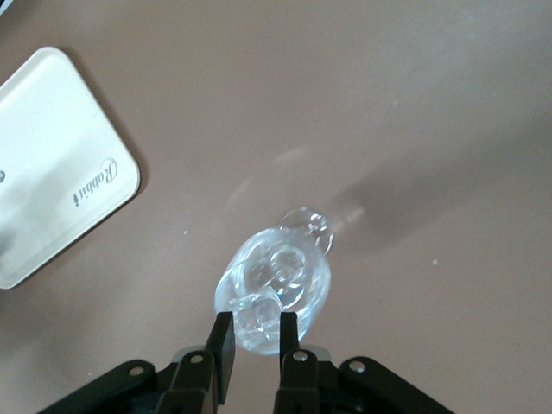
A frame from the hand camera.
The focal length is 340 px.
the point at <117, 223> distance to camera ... 45.5 centimeters
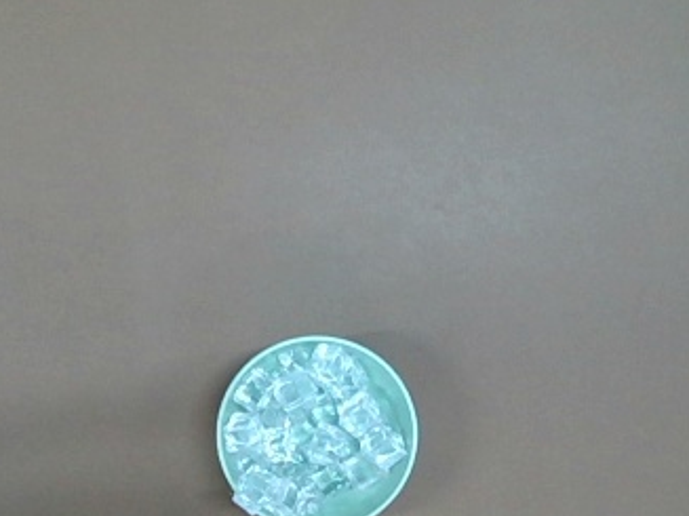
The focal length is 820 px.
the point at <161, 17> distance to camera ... 59.0 centimeters
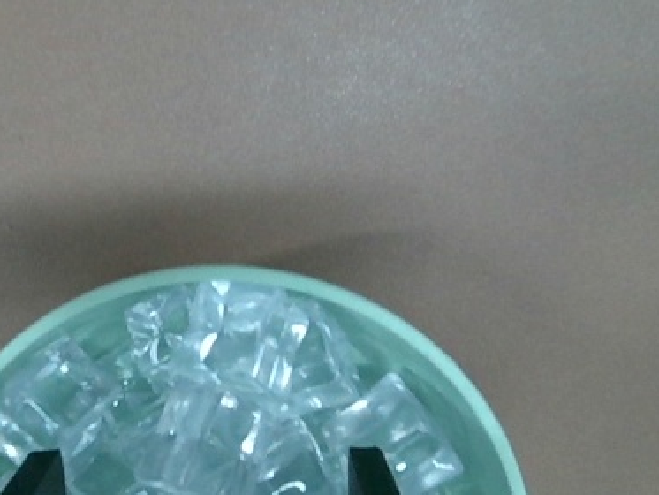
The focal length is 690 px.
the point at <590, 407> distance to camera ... 20.8 centimeters
